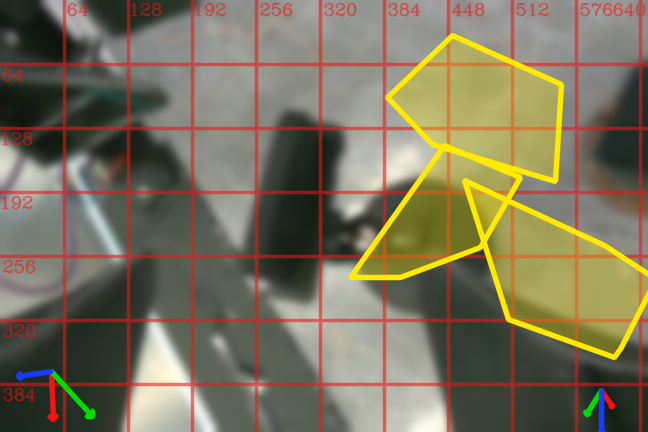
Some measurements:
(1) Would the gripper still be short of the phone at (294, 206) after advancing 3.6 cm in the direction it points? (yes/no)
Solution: Yes
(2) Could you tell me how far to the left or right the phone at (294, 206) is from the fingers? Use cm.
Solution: Right by 0.3 cm
